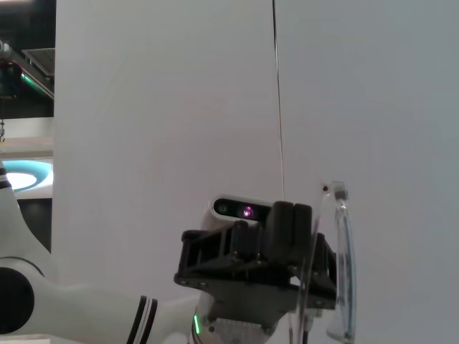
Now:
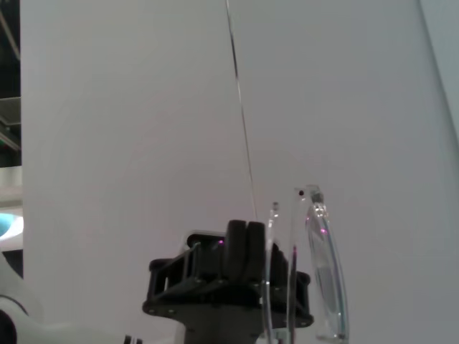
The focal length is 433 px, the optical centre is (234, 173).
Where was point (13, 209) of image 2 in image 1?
[47, 159]
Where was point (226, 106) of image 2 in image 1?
[261, 71]
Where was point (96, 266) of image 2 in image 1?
[121, 225]
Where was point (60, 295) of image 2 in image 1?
[86, 251]
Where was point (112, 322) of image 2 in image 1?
[134, 281]
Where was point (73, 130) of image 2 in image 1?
[104, 88]
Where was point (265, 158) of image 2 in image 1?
[296, 128]
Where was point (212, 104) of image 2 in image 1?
[246, 69]
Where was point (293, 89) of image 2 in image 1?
[333, 57]
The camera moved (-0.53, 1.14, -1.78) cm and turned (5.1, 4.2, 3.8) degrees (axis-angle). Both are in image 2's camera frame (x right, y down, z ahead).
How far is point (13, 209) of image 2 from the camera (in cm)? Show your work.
Same point in image 1: (47, 159)
Lens distortion: small
Without the rotation = (47, 159) rotated by (-5.1, -4.2, -3.8) degrees = (8, 212)
Parallax in x = 8 - 13 = -5 px, too small to triangulate
Depth ~ 242.8 cm
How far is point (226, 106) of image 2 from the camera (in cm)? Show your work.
Same point in image 1: (261, 71)
Lens distortion: small
Without the rotation = (261, 71) rotated by (-5.1, -4.2, -3.8) degrees = (224, 111)
Parallax in y = 111 - 106 = 5 px, too small to triangulate
Depth ~ 79.1 cm
